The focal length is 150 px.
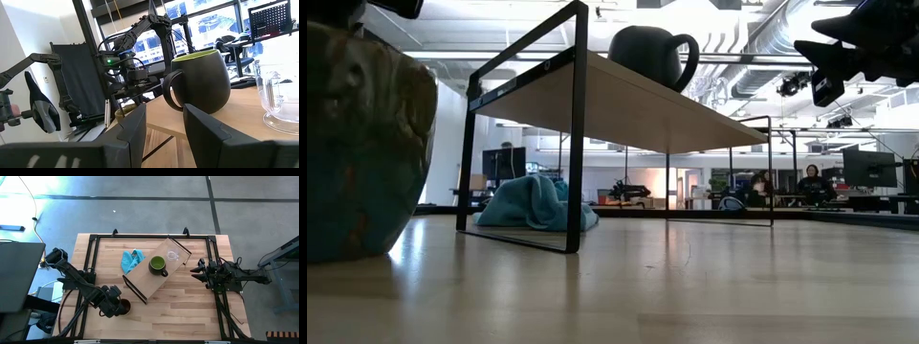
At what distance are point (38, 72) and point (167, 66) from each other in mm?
2813

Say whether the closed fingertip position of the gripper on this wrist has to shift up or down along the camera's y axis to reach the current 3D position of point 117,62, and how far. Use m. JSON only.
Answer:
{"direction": "up", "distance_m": 0.091}

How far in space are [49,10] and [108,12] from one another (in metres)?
1.17

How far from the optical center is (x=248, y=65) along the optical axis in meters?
3.14

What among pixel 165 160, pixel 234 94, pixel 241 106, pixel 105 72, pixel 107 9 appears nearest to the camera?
pixel 241 106

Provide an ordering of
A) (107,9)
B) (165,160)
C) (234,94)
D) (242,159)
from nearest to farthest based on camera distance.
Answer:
(242,159) < (234,94) < (165,160) < (107,9)

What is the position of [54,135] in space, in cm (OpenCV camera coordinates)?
(-192.6, 101.1, 293.8)

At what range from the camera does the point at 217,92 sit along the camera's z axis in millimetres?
251

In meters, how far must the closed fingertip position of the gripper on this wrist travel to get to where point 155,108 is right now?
0.26

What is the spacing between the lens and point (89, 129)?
329.6 centimetres

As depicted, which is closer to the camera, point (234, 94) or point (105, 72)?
point (234, 94)

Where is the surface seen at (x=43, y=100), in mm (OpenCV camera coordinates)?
(-1860, 273, 2547)

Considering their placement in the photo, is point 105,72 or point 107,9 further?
point 107,9

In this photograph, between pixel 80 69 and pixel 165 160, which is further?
pixel 80 69

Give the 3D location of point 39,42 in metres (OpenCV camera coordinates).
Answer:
(-2.079, -0.777, 2.750)

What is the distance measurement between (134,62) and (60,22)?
3594 mm

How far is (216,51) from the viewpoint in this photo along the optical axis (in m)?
0.26

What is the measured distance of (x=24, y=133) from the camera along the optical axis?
2.93 m

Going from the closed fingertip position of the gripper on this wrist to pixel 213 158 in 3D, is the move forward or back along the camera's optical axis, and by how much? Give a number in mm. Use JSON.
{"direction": "back", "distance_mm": 44}

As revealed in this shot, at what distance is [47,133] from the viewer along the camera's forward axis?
114.92 inches

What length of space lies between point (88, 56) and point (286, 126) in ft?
11.68

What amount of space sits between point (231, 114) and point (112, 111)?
679mm

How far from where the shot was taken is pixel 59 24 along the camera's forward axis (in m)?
3.27

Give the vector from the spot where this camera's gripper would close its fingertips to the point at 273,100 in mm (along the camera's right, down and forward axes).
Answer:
(121, -1, 54)

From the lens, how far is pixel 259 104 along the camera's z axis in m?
0.26

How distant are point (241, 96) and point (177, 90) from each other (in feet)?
0.47

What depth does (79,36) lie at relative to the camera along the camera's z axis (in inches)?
131.00
